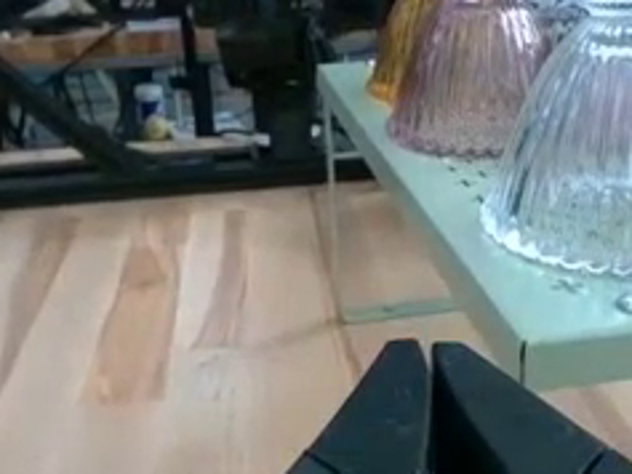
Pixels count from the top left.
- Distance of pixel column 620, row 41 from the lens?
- 20 cm, roughly.
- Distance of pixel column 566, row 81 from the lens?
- 21 cm, roughly.
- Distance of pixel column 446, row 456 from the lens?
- 9 cm, roughly.
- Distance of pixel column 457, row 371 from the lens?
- 9 cm, roughly.
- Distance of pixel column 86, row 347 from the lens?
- 50 cm, roughly.
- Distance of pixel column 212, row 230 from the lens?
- 65 cm, roughly.
